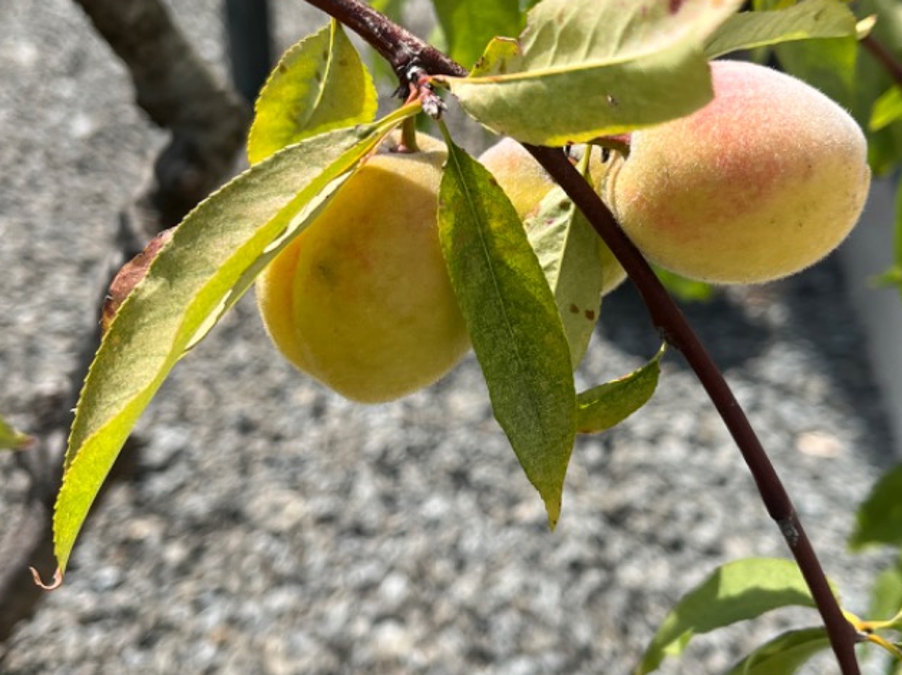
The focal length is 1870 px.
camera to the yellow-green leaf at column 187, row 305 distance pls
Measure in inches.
~16.2 inches
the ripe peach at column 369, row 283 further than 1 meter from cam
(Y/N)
N
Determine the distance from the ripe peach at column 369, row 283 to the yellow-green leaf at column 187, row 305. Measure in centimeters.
~6.9 centimeters
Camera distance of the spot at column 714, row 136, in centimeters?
~47.8 centimeters
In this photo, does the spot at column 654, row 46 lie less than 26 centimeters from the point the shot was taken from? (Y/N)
N
